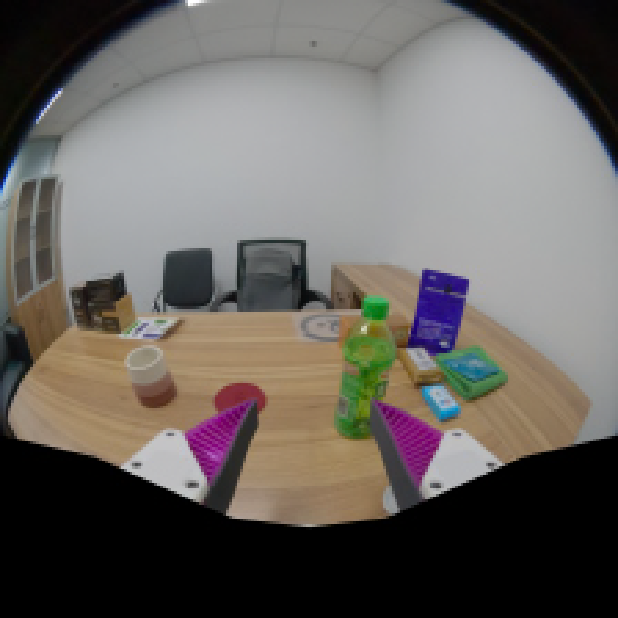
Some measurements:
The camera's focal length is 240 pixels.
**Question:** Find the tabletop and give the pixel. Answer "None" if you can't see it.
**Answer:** (277, 373)

